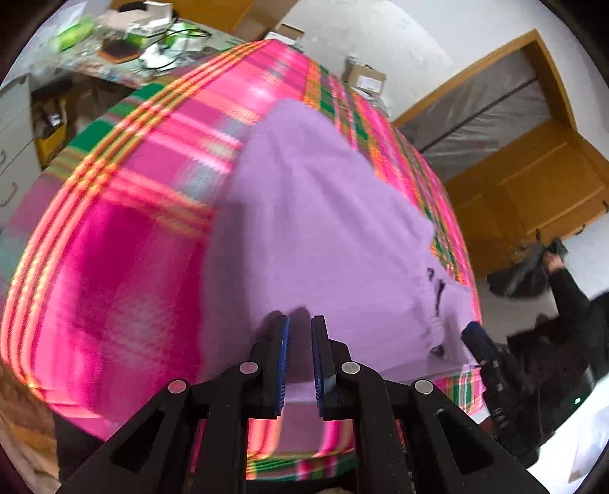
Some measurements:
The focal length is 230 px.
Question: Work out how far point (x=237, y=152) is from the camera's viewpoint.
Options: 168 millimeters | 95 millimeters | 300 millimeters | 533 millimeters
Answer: 168 millimeters

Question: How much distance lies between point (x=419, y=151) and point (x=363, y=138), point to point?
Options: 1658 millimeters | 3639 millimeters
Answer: 1658 millimeters

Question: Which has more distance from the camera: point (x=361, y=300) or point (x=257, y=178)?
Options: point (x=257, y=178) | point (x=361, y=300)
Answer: point (x=361, y=300)

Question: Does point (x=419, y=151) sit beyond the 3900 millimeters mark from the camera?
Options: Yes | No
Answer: No

